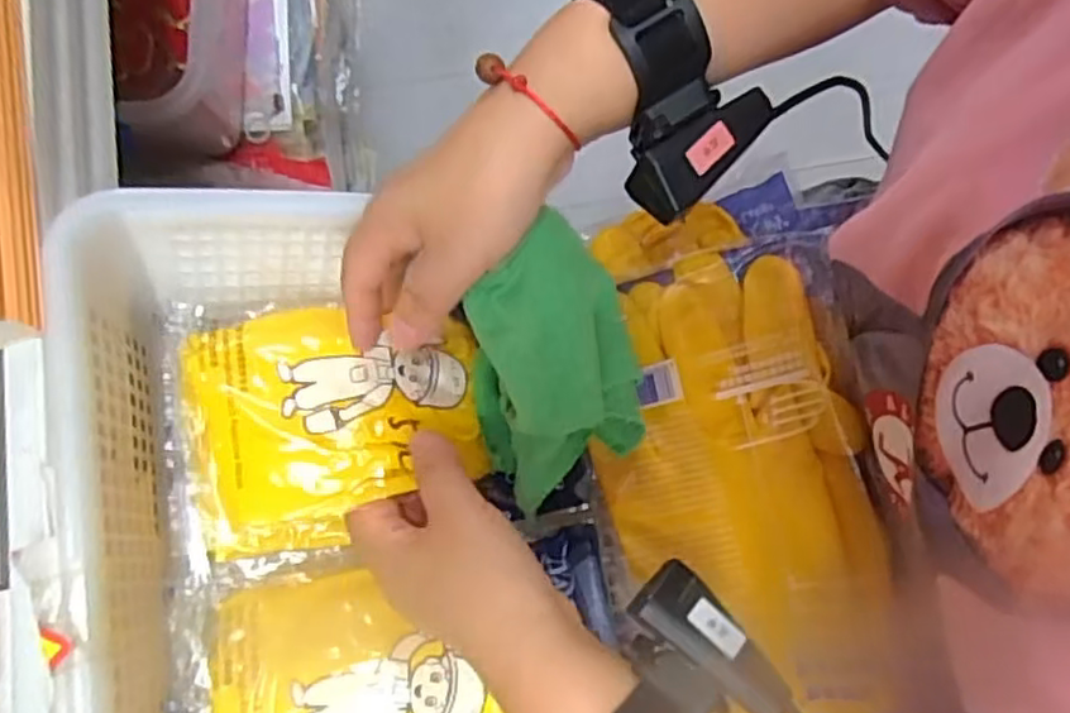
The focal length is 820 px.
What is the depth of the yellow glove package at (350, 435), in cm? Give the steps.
Edges: (188, 441), (485, 443)
Physical size: about 14.5 cm
Apparent size = sqrt((485 - 188)^2 + (443 - 441)^2) = 297 px
Depth = focal length * physical size / apparent size = 820 * 14.5 / 297 = 40.0 cm
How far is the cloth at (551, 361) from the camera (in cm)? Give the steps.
Edges: (544, 208), (617, 454)
Physical size: about 12.1 cm
Apparent size = sqrt((617 - 544)^2 + (454 - 208)^2) = 257 px
Depth = focal length * physical size / apparent size = 820 * 12.1 / 257 = 38.6 cm
